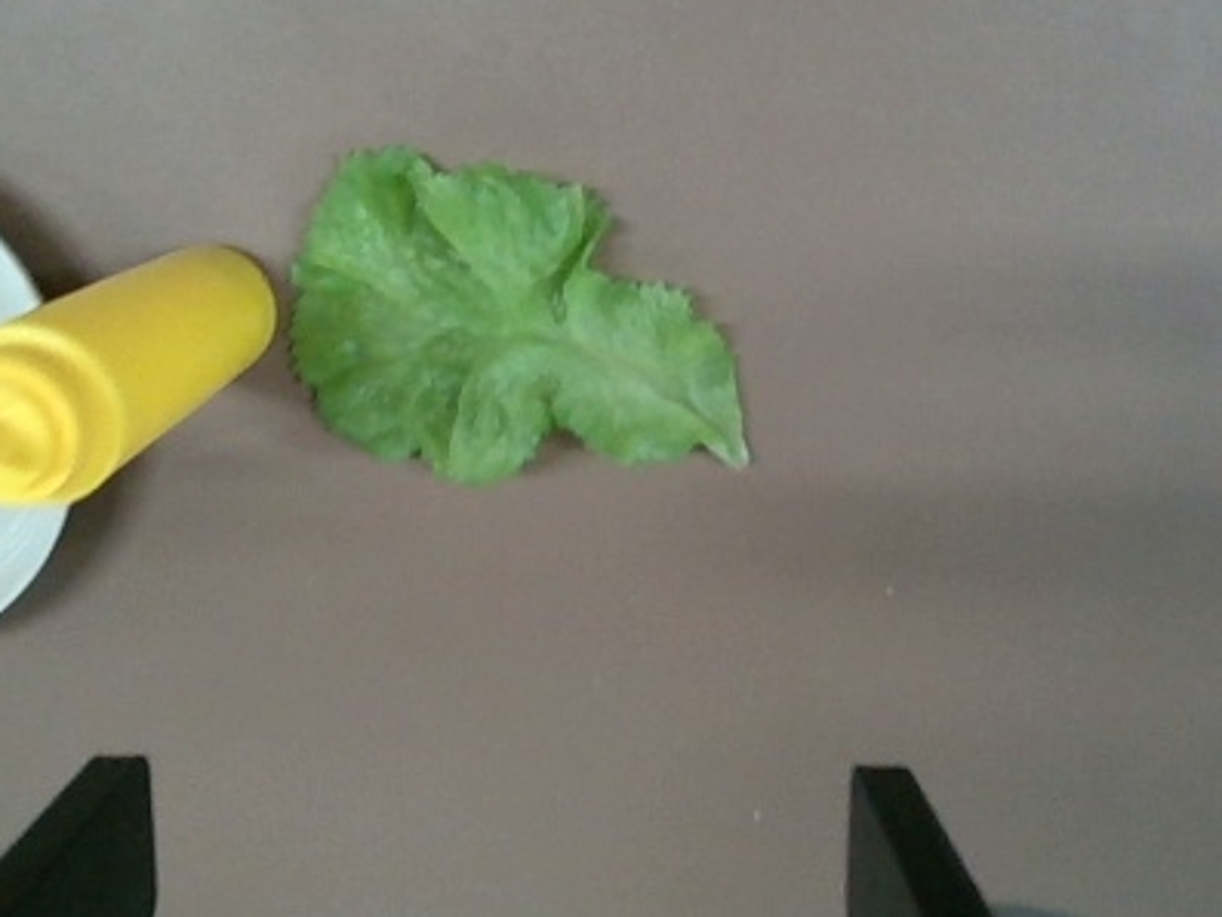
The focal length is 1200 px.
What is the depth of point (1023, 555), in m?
0.432
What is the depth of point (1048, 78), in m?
0.393
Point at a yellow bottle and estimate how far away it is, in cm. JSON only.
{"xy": [103, 376], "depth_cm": 29.3}
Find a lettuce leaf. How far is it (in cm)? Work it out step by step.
Pixel: (506, 324)
Endpoints: (293, 316), (709, 316)
Size in pixels = 709 − 293 = 416 px
Physical size ≈ 14.6 cm
Distance from the camera = focal length × physical size / size in pixels = 1200 × 14.6 / 416 = 42.1 cm
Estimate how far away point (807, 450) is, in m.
0.427
